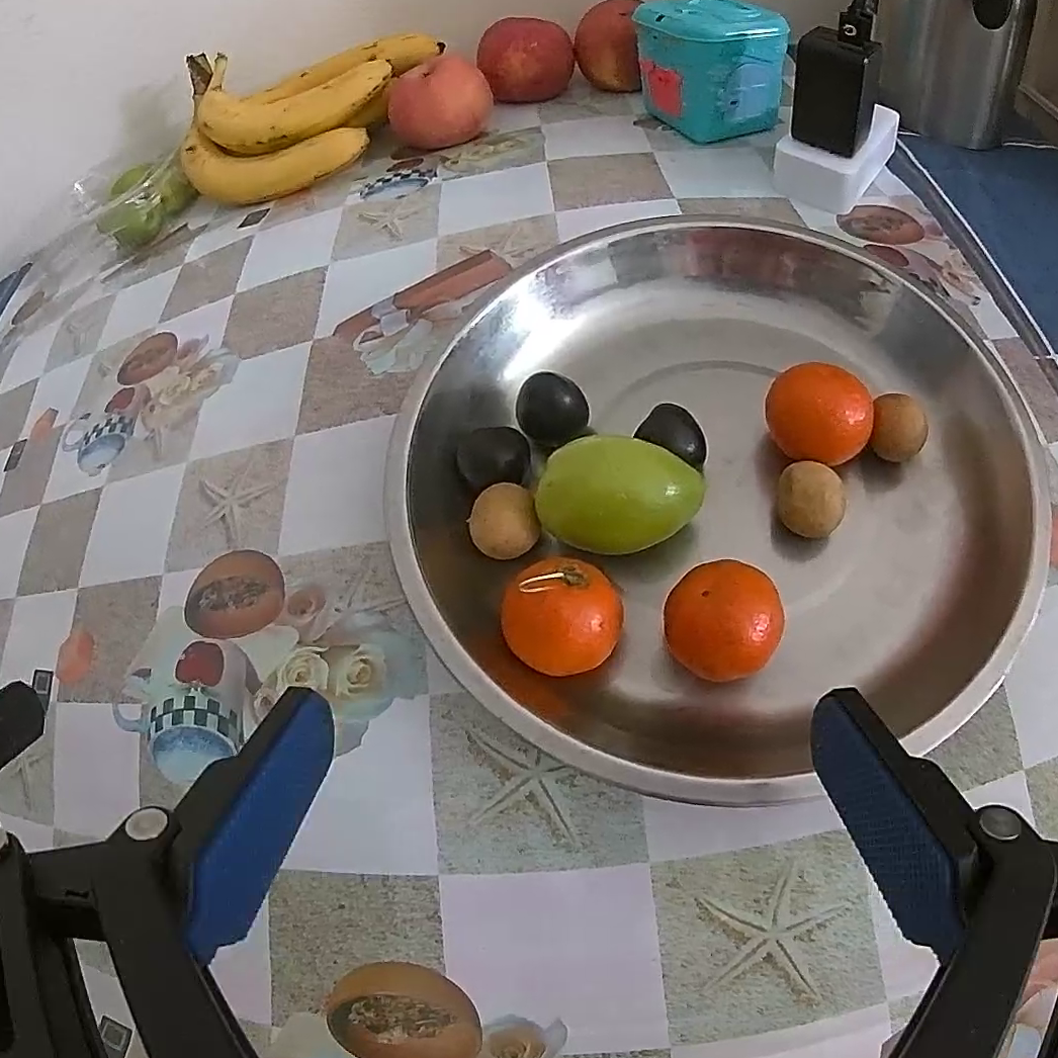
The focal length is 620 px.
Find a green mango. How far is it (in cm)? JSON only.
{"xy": [607, 496], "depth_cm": 19.3}
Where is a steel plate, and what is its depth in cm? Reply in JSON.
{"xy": [915, 605], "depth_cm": 19.2}
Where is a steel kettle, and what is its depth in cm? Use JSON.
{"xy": [927, 43], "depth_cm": 28.8}
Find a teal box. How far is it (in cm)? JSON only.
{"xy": [708, 53], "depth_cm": 27.6}
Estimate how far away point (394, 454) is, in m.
0.212
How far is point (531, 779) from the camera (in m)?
0.186
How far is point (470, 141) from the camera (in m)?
0.376
